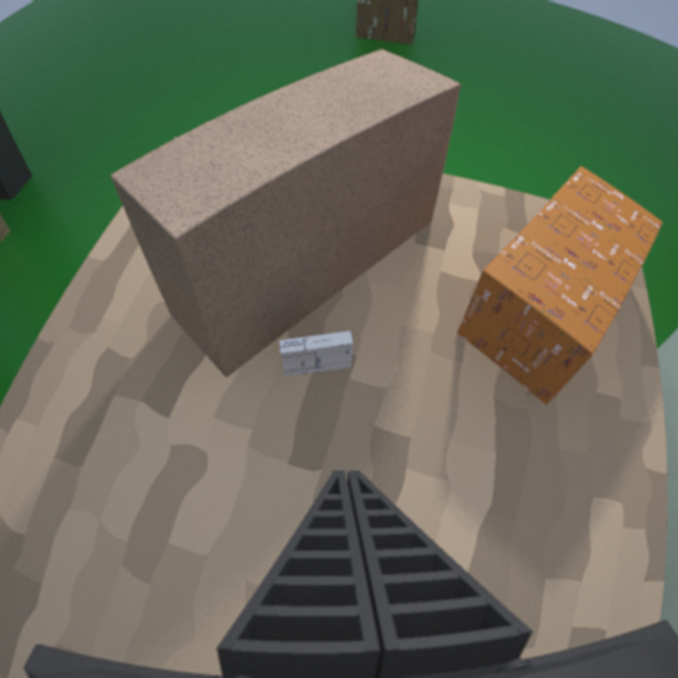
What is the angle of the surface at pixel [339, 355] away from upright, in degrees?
0°.
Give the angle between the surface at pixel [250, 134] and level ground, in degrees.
0°.
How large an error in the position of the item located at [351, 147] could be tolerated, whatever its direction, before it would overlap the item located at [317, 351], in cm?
2.1 cm.
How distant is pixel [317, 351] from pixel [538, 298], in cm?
16.4 cm.
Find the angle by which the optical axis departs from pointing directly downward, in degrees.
32°.
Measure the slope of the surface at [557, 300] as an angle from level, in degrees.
0°.
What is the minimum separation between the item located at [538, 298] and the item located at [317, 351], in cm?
9.6 cm.
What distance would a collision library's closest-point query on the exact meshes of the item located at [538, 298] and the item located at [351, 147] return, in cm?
9.6 cm.
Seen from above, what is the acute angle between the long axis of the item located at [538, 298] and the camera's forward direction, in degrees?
41°.
